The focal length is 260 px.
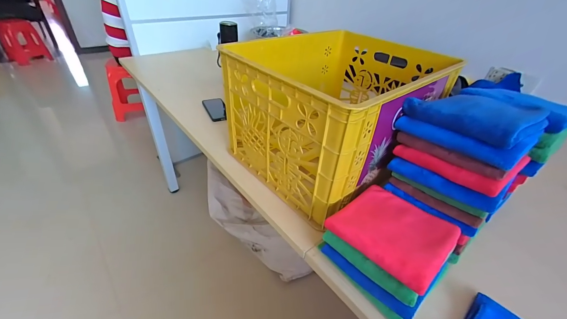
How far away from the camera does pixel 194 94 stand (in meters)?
1.39

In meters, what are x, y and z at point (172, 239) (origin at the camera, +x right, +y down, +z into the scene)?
(-0.751, 0.542, 1.724)

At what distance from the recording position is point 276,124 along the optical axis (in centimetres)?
52.6

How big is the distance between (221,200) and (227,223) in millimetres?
130

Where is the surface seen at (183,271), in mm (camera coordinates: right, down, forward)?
(-622, 696, 1589)

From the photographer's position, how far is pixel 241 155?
28.00 inches

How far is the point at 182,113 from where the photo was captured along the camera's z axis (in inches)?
54.51

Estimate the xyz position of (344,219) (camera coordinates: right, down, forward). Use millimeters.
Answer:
(107, 105, 445)

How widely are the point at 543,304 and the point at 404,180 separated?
21.22 inches

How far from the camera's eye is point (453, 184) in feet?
1.42

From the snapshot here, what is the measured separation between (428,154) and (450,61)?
1.165 ft

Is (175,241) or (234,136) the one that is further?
(175,241)

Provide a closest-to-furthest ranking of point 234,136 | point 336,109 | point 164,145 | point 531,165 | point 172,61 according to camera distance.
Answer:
point 336,109, point 531,165, point 234,136, point 172,61, point 164,145

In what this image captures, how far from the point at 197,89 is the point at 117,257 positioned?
1.20 m

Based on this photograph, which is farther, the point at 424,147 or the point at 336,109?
the point at 424,147

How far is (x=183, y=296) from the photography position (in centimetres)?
152.0

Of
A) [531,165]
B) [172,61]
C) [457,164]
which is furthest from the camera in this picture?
[172,61]

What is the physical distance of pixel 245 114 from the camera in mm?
605

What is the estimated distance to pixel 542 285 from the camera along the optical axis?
626mm

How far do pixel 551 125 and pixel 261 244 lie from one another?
1.08 meters

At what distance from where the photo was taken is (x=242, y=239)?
1239mm

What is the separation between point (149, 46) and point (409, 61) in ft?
4.84

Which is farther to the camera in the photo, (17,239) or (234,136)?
(17,239)
